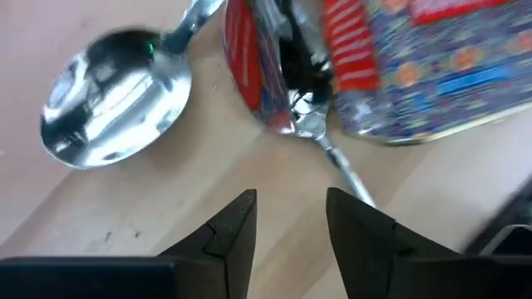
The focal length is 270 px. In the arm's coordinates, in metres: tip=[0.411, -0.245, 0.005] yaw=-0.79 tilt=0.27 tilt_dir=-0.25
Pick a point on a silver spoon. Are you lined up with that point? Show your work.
Silver spoon: pixel (119, 98)
Spot straight below the gripper: (281, 185)
Offset right in the image ≈ -0.062 m
Offset up in the image ≈ 0.040 m
Image right, in the arm's axes = (cos(yaw), sin(yaw)) = (cos(-0.79), sin(-0.79)) = (0.704, -0.710)
Image up, in the arm's axes = (-sin(yaw), cos(yaw)) = (0.710, 0.704)
Move = offset right × image right + offset up × image up = -0.062 × (0.704, -0.710) + 0.040 × (0.710, 0.704) = (-0.015, 0.072) m
Target = tip + move = (0.411, -0.245) + (-0.015, 0.072) = (0.396, -0.173) m
Distance to move = √((-0.015)² + 0.072²) = 0.074 m
Lined up (within 0.02 m)? 0.074 ≥ 0.02, so no
